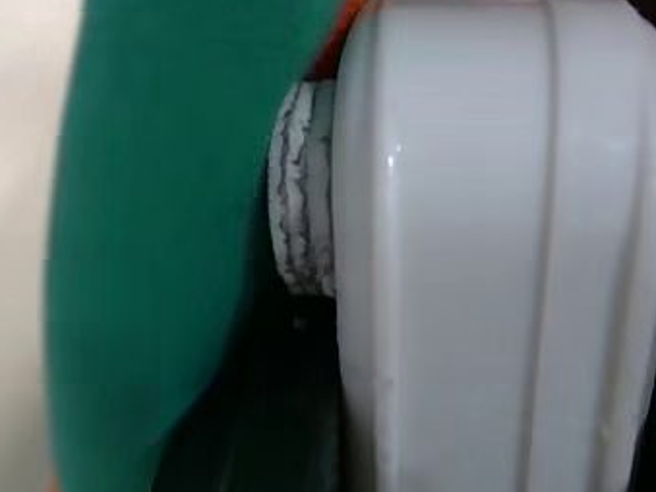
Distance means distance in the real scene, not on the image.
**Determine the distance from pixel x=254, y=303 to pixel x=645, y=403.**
It's about 3.6 centimetres.

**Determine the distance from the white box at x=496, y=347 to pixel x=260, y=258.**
It's about 2.3 centimetres.

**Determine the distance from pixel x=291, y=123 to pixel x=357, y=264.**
It's about 1.5 centimetres.

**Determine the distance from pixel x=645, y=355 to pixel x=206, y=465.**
It's about 3.7 centimetres.

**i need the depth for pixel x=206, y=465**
About 6.5 centimetres.

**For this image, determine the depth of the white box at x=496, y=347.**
About 6.0 centimetres from the camera.

